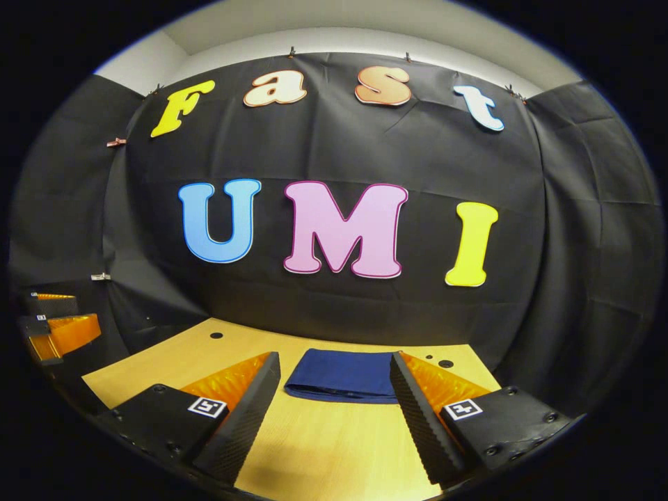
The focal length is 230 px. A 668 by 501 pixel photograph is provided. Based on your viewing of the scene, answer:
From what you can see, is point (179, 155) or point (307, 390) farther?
point (179, 155)

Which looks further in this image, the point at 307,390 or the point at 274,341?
the point at 274,341

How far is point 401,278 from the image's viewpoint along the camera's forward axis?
2.089ft

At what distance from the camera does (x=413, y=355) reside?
0.651 metres

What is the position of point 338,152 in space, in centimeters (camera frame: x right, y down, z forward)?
(1.4, -33.4, 60.9)

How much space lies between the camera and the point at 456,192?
590 millimetres

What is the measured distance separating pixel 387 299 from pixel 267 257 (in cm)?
39.7

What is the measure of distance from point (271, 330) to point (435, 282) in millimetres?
620

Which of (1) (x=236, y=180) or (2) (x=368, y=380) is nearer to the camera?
(2) (x=368, y=380)

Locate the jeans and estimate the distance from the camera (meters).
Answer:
[342, 376], 0.512 meters

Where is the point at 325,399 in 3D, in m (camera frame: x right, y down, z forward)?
(-0.019, 0.408, 0.427)

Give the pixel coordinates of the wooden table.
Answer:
[331, 446]

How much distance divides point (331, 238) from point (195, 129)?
2.396 feet

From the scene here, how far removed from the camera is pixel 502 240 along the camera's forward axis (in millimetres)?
586

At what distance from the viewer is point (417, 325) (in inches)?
26.50

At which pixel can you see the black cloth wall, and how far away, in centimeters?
(338, 307), 68.7 centimeters

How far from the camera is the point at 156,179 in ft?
2.162

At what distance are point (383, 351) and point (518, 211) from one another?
0.734 metres

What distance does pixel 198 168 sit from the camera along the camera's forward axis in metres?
0.638

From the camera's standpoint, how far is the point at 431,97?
0.564 m
